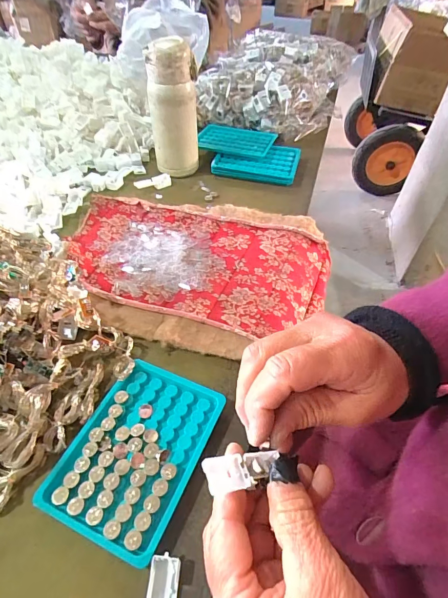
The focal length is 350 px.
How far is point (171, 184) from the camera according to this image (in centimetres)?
55.5

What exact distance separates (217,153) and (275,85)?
0.153 m

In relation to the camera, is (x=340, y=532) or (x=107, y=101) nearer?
(x=340, y=532)

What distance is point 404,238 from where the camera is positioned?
144.1cm

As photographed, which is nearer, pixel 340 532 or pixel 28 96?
pixel 340 532

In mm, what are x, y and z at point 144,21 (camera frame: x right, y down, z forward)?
(-119, -416, 532)

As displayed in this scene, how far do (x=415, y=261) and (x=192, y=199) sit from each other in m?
1.038

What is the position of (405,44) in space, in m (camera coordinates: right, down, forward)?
(0.702, -0.987, 1.376)

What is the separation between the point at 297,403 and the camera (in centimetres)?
21.4

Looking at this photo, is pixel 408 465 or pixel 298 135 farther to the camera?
pixel 298 135

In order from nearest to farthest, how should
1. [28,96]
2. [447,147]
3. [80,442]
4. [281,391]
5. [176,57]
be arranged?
[281,391]
[80,442]
[176,57]
[28,96]
[447,147]

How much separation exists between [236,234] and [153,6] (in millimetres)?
522

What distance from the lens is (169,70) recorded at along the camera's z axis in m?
0.462

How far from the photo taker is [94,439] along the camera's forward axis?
27.8cm

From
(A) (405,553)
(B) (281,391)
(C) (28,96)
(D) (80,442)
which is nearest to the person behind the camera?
(B) (281,391)

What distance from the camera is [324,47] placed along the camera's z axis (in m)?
0.734

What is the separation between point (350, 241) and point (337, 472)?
1.354m

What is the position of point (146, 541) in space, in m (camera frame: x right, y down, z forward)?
(-0.051, 0.161, 0.235)

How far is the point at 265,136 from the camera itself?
0.615m

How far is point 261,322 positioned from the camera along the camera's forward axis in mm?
364

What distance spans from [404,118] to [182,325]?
1.706m

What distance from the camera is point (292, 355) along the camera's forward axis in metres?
0.201

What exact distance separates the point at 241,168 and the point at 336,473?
0.443m
